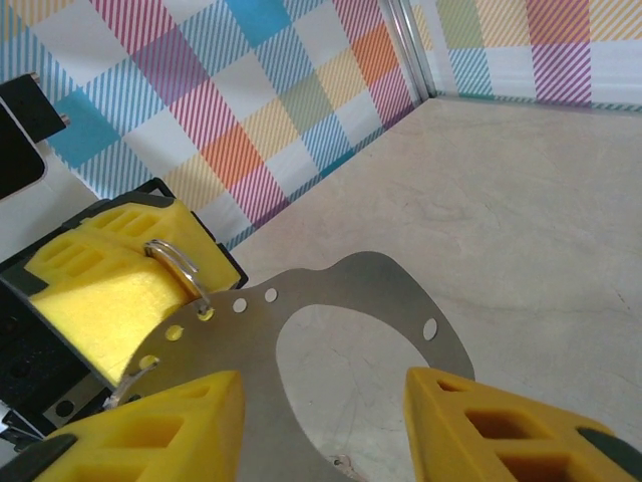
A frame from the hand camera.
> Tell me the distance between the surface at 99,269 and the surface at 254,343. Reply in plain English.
The 3D distance between the surface at 99,269 and the surface at 254,343 comes to 1.8 inches.
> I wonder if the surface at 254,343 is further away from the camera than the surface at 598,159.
no
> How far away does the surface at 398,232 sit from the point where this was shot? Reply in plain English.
The photo places the surface at 398,232 at a depth of 21.3 inches.
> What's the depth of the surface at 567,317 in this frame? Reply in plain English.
Seen from the camera, the surface at 567,317 lies at a depth of 13.8 inches.
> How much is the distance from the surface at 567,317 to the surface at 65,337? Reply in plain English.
In the real scene, the surface at 567,317 and the surface at 65,337 are separated by 15.1 inches, point to point.
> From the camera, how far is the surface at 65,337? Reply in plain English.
The photo places the surface at 65,337 at a depth of 4.1 inches.
